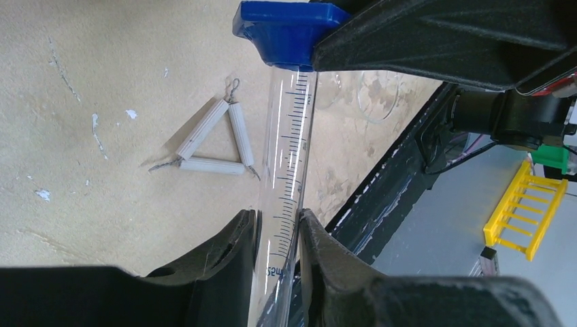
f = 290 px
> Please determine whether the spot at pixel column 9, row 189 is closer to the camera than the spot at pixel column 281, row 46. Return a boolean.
false
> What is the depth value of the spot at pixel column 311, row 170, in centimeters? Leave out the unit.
31.5
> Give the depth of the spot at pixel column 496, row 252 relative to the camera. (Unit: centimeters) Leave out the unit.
71.7
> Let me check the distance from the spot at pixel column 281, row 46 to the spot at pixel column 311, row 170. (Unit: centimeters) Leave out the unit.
21.9
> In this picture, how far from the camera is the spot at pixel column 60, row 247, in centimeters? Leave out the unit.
18.9
